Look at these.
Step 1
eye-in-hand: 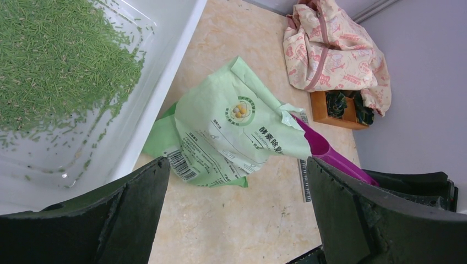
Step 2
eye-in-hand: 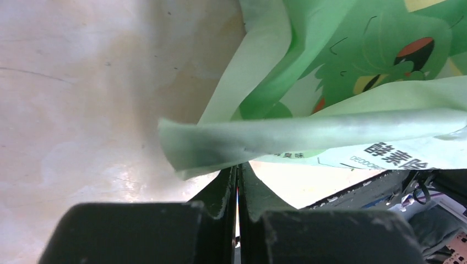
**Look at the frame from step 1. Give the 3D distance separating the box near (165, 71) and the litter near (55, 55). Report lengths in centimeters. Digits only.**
19.6

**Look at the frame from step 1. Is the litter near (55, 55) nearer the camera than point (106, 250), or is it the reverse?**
point (106, 250)

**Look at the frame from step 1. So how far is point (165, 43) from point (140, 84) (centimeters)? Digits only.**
9.8

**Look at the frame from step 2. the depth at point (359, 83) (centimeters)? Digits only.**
13.9

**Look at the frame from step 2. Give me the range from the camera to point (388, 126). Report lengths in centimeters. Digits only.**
9.0

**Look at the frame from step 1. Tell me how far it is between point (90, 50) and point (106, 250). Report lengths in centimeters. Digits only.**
42.3

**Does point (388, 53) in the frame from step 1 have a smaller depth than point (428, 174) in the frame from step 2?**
no

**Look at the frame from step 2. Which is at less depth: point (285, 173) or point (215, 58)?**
point (215, 58)

